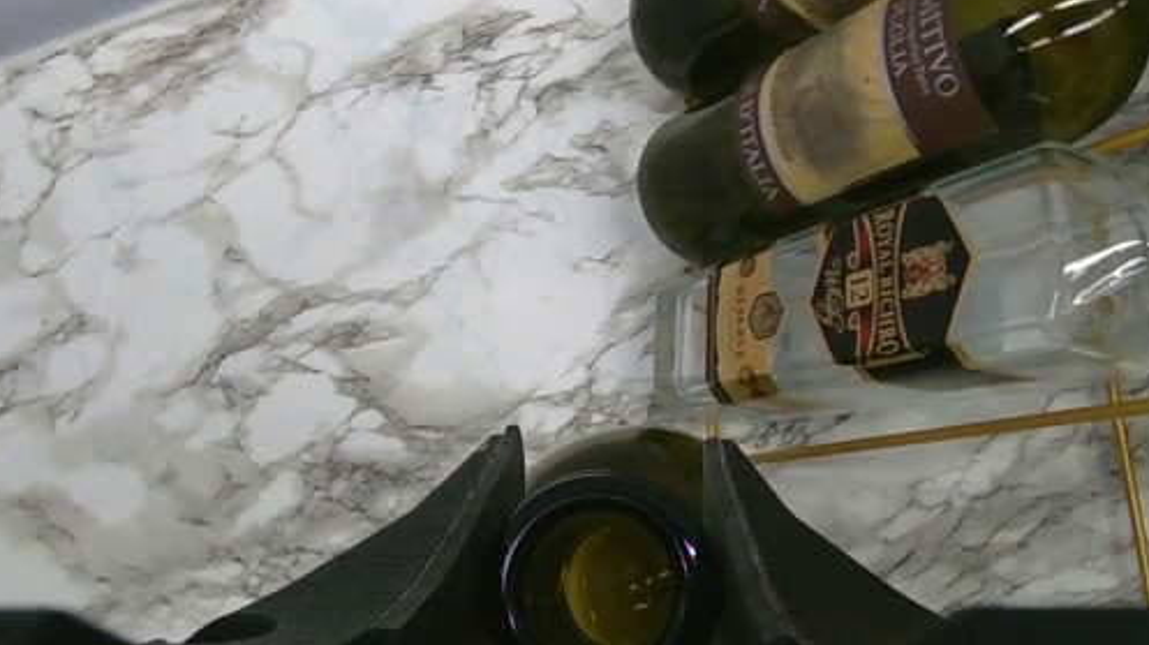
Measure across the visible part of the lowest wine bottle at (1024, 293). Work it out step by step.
True span: about 6.6 cm
Edge pixels: (1011, 161), (1033, 377)
Span in pixels = sqrt((1033 - 1011)^2 + (377 - 161)^2) = 217 px
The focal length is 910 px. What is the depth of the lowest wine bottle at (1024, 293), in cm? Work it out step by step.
Depth = focal length * true span / span in pixels = 910 * 6.6 / 217 = 27.7 cm
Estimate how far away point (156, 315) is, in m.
0.472
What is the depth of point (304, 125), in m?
0.490
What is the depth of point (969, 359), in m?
0.280
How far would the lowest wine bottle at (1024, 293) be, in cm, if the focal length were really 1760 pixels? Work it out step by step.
Depth = focal length * true span / span in pixels = 1760 * 6.6 / 217 = 53.5 cm
